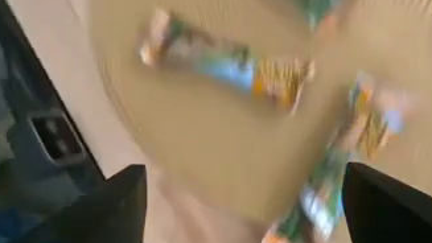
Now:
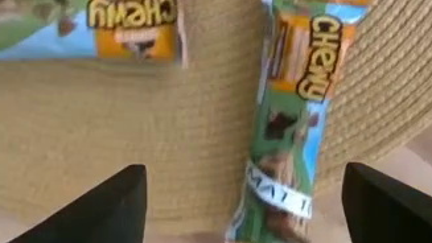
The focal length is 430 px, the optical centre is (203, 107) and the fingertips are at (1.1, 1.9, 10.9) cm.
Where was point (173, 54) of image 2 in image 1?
[288, 107]
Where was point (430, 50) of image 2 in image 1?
out of view
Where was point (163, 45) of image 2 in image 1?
[285, 100]
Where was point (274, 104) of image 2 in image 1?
[333, 153]
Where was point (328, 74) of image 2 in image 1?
[369, 152]
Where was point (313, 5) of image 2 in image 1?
[373, 107]
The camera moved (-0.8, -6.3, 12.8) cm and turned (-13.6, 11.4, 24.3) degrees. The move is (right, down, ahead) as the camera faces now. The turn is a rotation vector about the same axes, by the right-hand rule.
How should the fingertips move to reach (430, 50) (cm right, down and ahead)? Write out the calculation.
Same point in image 1: out of view, so can't triangulate
Depth by eye ≈ 18.9 cm
Right of the camera = (x − centre x) × depth ÷ focal length = (430 − 203) × 18.9 ÷ 430 = 10.0 cm
Down from the camera = (y − centre y) × depth ÷ focal length = (50 − 107) × 18.9 ÷ 430 = -2.5 cm
From the fingertips = (right, down, depth) − fingertips = (10.0, -2.5, 18.9) − (1.1, 1.9, 10.9) = (8.9, -4.4, 8.0) cm
Between the fingers? no
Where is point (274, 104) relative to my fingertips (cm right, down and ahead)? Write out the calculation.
Same point in image 1: (333, 153)
Lens distortion: small
Without the rotation = (333, 153) rotated by (13.6, -11.4, -24.3) degrees = (233, 15)
Disparity in y = 15 − 104 = -89 px
Pixels from centre = 15 − 107 = -92 px
Depth = (focal length × move down − pixels from centre × move ahead) ÷ disparity = (430 × (-6.3) − (-92) × 12.8) ÷ (-89) = (-2709 − (-1177.6)) ÷ (-89) = -1531.4 ÷ (-89) = 17.2 cm
Right of the camera = (x − centre x) × depth ÷ focal length = (274 − 203) × 17.2 ÷ 430 = 2.8 cm
Down from the camera = (y − centre y) × depth ÷ focal length = (104 − 107) × 17.2 ÷ 430 = -0.1 cm
From the fingertips = (right, down, depth) − fingertips = (2.8, -0.1, 17.2) − (1.1, 1.9, 10.9) = (1.7, -2.0, 6.3) cm
Between the fingers? no
